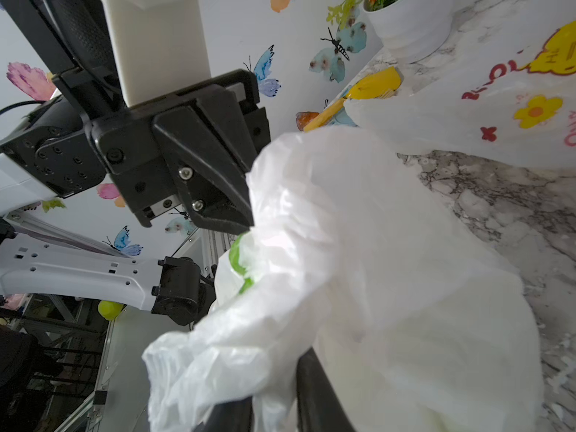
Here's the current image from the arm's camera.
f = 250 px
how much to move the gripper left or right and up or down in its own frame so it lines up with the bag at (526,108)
The gripper should go 254 mm to the right and 71 mm up.
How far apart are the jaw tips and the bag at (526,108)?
My estimate: 334 mm.
